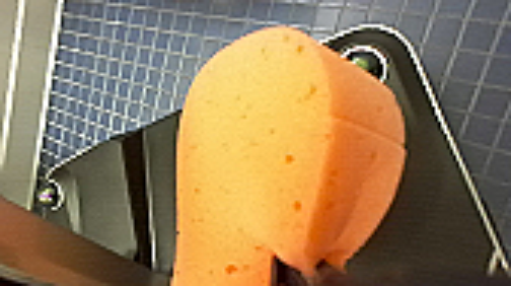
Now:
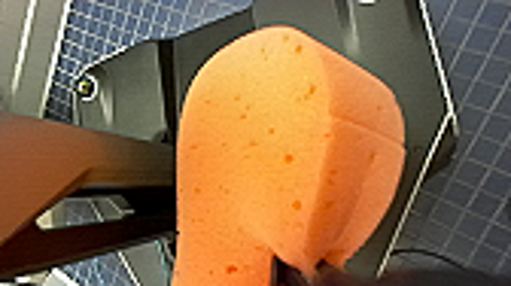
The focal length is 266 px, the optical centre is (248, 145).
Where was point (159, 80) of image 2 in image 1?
[125, 187]
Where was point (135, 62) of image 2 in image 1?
[99, 164]
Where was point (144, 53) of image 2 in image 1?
[108, 154]
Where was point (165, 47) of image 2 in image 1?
[132, 143]
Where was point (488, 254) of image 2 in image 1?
out of view
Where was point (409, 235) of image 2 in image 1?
out of view
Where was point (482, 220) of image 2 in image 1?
out of view
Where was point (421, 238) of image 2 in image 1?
out of view
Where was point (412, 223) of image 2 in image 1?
out of view
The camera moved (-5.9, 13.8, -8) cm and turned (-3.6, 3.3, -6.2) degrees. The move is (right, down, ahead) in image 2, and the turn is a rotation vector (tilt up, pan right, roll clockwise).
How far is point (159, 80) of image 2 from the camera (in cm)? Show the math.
Same point in image 1: (125, 187)
Lens distortion: small
With the camera's turn undone = (125, 187) rotated by (3.6, -3.3, 6.2) degrees = (104, 156)
Parallax in y = 156 - 80 = 76 px
Pixels from centre = 156 - 145 = 11 px
Depth = (focal length × move down - pixels from centre × move ahead) / parallax = (266 × 13.8 - 11 × (-8)) / 76 = (3670.8 - (-88)) / 76 = 3758.8 / 76 = 49.5 cm
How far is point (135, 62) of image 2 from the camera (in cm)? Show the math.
Same point in image 1: (99, 164)
Lens distortion: small
With the camera's turn undone = (99, 164) rotated by (3.6, -3.3, 6.2) degrees = (78, 130)
Parallax in y = 130 - 62 = 68 px
Pixels from centre = 130 - 145 = -15 px
Depth = (focal length × move down - pixels from centre × move ahead) / parallax = (266 × 13.8 - (-15) × (-8)) / 68 = (3670.8 - 120) / 68 = 3550.8 / 68 = 52.2 cm
